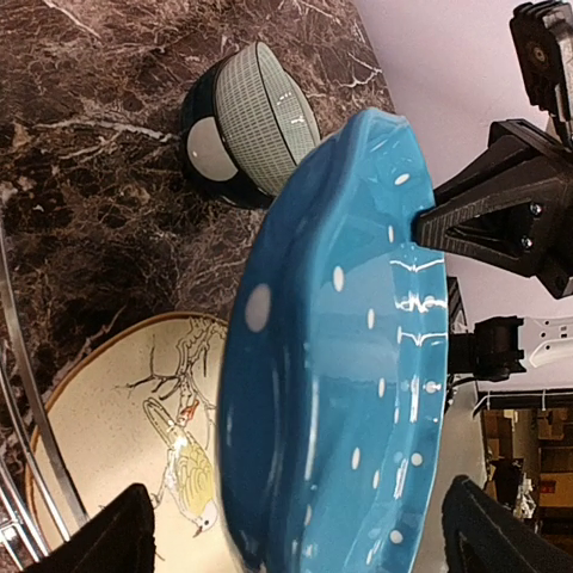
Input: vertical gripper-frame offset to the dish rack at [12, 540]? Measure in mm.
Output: 97 millimeters down
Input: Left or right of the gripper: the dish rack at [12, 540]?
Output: Left
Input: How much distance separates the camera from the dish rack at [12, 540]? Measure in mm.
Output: 153 millimeters
